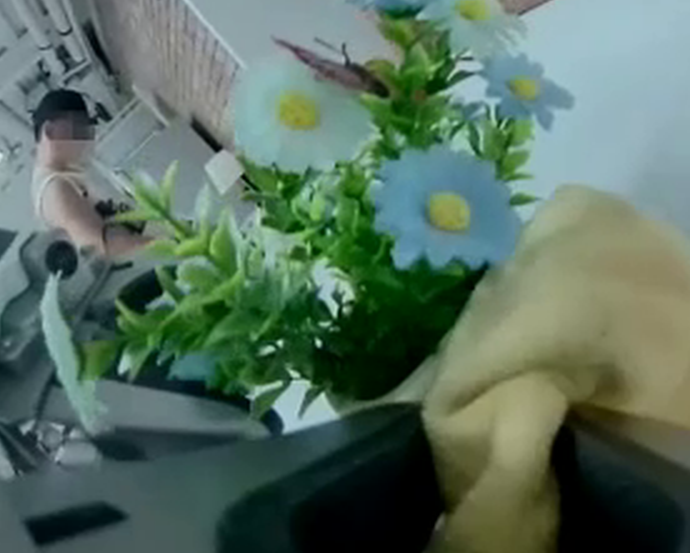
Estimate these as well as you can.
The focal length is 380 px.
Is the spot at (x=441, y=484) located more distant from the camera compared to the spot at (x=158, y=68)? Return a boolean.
false

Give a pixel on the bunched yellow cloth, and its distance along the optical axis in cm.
(x=546, y=356), 8.3 centimeters

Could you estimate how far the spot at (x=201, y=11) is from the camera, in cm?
53.6 centimeters

